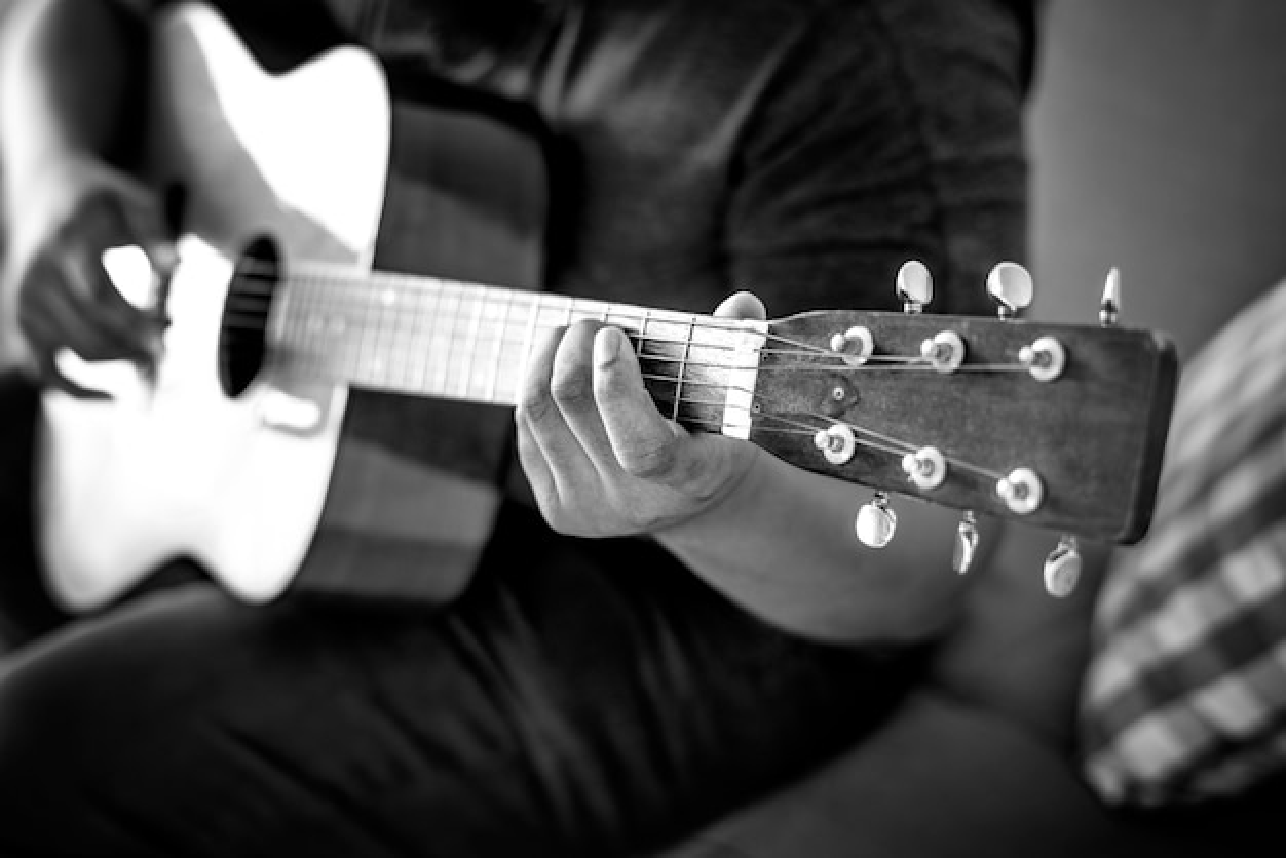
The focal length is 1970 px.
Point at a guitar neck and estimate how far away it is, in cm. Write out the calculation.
Location: (498, 339)
Edge pixels: (268, 323), (757, 364)
Size in the image = sqrt((757 - 268)**2 + (364 - 323)**2) = 491 px
True size ~ 28.2 cm
Depth = focal length * true size / size in the image = 1970 * 28.2 / 491 = 113.1 cm
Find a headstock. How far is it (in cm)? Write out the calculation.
Location: (976, 411)
Edge pixels: (759, 378), (1161, 444)
Size in the image = sqrt((1161 - 759)**2 + (444 - 378)**2) = 407 px
True size ~ 18.1 cm
Depth = focal length * true size / size in the image = 1970 * 18.1 / 407 = 87.6 cm
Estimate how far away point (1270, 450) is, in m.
1.28
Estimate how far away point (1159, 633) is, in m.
1.33
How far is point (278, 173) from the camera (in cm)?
139.9
